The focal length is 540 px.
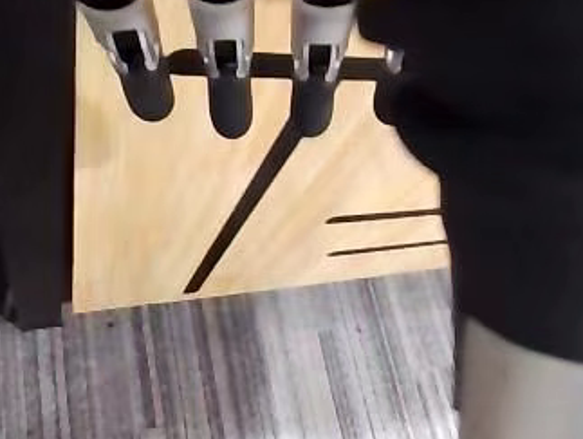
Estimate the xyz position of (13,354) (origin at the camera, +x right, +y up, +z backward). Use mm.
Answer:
(-327, -159, -629)

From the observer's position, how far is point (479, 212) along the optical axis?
0.226 feet

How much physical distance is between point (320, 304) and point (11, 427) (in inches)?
16.39

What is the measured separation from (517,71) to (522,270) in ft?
0.079

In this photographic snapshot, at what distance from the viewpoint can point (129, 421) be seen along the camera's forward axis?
642 millimetres

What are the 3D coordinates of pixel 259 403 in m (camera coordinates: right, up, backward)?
(-0.043, -0.242, -0.700)

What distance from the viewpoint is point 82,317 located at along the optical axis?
665 mm

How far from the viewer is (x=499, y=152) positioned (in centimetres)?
6.3

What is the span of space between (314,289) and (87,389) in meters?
0.329

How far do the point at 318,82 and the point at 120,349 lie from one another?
581mm

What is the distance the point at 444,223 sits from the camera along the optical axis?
8.0 cm

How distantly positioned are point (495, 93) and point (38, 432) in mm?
682

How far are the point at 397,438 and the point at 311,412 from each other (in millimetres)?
132

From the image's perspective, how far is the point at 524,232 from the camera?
2.56 inches

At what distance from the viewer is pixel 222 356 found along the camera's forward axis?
2.318 feet

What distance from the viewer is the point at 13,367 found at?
2.047 feet

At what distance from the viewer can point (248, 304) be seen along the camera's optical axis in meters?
0.740

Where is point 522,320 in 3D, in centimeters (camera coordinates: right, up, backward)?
(3.1, -1.3, -7.2)
